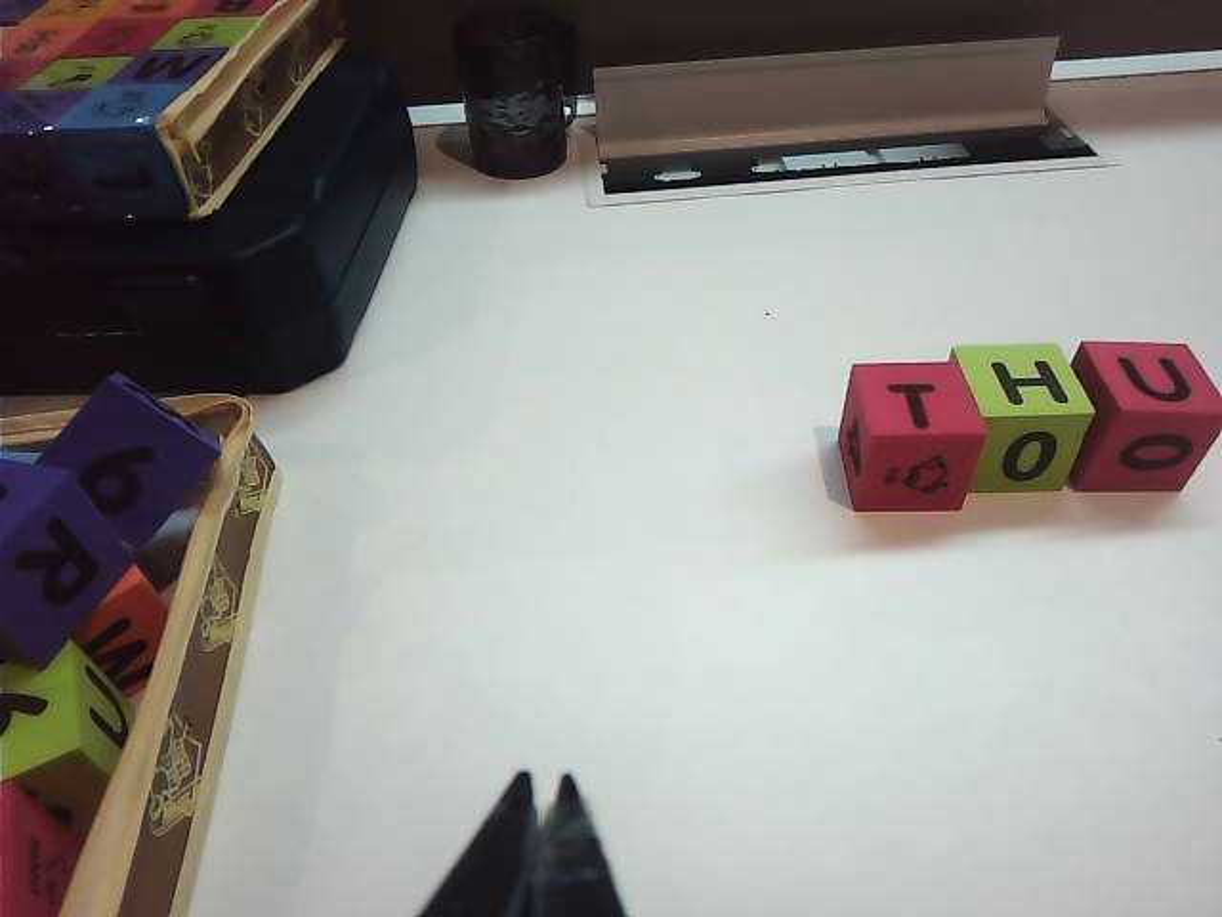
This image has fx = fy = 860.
Input: Width across the pinkish-red block at pixel (913, 430), please. A rough figure will do.
Output: 68 mm.
